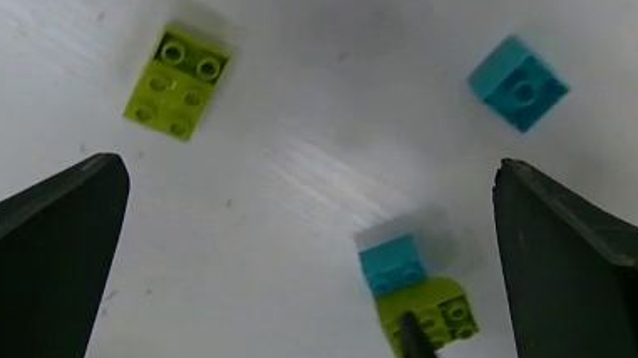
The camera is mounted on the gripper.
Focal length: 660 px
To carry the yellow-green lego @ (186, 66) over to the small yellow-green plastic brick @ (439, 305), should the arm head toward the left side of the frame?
no

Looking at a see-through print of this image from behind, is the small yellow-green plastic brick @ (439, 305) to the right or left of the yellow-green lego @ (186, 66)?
left

